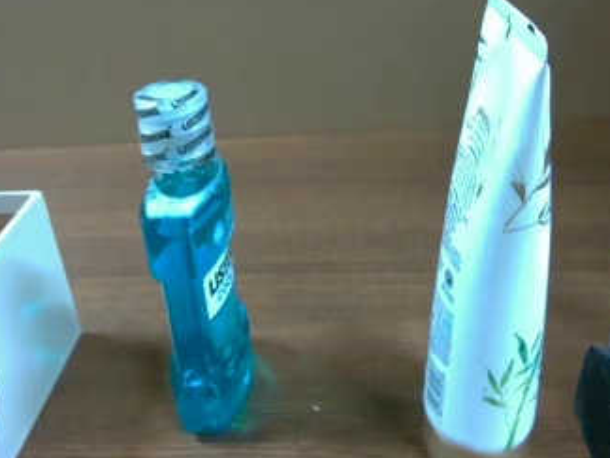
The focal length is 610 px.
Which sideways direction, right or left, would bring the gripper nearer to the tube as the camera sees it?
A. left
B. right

B

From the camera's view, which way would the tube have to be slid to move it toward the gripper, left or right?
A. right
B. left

B

